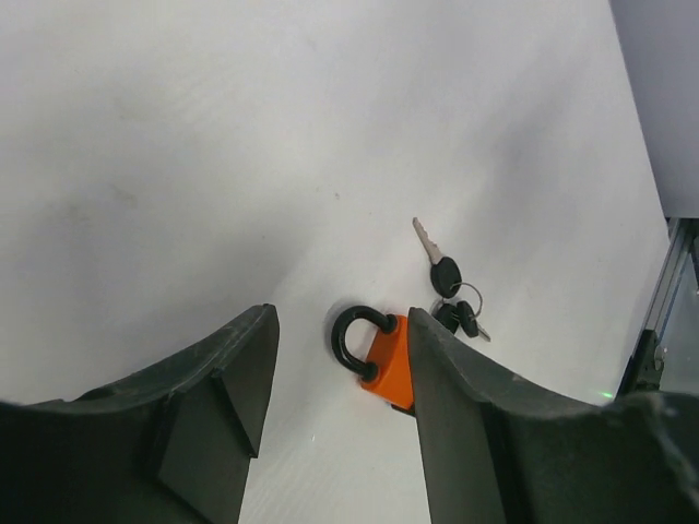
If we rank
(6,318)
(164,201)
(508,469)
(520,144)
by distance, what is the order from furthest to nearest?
1. (520,144)
2. (164,201)
3. (6,318)
4. (508,469)

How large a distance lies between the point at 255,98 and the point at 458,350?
0.457 feet

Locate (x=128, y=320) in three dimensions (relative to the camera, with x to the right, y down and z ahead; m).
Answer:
(-0.081, 0.019, 0.152)

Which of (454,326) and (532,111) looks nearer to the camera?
(454,326)

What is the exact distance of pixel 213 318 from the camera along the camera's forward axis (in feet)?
0.563

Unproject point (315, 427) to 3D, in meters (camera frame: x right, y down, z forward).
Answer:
(-0.019, 0.077, 0.205)

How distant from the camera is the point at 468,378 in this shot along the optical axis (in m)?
0.083

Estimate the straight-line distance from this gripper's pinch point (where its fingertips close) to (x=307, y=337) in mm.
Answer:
57

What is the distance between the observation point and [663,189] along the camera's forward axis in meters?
0.573

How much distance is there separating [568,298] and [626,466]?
378mm

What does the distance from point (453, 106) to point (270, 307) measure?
0.192 metres

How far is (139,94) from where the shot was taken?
153 millimetres

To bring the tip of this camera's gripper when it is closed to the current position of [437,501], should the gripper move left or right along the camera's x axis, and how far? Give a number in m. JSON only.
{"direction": "right", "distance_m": 0.022}

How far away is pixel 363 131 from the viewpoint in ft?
0.719

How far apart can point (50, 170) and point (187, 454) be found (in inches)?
4.44

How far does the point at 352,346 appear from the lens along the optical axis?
8.58 inches

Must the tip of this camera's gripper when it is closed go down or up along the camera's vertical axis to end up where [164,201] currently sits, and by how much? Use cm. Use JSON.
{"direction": "up", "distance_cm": 4.0}

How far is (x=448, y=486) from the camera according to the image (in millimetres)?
79

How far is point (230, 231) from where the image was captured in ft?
0.576

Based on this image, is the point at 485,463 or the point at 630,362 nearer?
the point at 485,463

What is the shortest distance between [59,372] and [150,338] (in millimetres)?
29

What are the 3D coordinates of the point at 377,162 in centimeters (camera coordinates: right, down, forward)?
(1.2, -5.5, 22.6)

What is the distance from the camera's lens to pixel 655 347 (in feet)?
1.632

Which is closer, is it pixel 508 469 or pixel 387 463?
pixel 508 469

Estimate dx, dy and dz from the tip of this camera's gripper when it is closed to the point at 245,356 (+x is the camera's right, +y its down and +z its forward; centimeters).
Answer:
(-2.3, 0.6, -4.2)

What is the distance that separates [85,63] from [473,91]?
0.221 m

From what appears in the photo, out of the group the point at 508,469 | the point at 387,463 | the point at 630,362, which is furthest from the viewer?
the point at 630,362
